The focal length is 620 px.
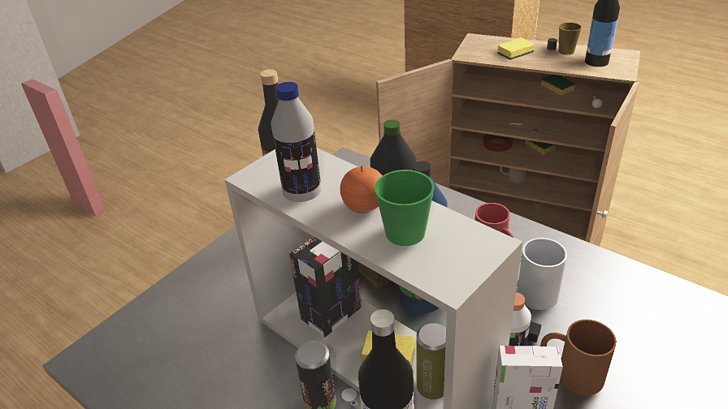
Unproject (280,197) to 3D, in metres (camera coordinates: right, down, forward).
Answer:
(-0.126, -0.010, 0.946)

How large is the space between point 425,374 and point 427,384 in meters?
0.023

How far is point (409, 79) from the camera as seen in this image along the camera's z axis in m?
2.092

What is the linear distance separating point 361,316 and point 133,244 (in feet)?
5.284

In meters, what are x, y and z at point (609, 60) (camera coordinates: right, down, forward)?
(0.813, -0.477, 2.068)

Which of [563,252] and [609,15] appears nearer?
[563,252]

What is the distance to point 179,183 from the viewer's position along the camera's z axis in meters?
2.808

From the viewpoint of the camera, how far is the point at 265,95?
1.165 meters

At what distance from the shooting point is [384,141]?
3.768ft

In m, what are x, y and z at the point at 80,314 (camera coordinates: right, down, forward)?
(-1.006, 0.390, 2.214)

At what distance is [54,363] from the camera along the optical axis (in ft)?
3.747

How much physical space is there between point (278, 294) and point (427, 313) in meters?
0.287

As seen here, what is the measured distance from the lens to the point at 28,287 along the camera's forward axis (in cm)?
233.6

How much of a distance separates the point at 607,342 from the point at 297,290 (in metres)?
0.530

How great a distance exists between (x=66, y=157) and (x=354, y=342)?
186.5 centimetres

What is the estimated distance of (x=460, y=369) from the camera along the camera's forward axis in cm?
84.3

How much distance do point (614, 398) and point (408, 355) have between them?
34.2 cm

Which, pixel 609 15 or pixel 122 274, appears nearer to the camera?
pixel 609 15

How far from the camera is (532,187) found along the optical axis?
2.408 metres

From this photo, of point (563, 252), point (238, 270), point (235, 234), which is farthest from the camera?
point (235, 234)

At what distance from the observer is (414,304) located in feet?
3.854

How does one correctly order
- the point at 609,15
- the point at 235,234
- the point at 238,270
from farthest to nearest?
the point at 609,15 > the point at 235,234 > the point at 238,270
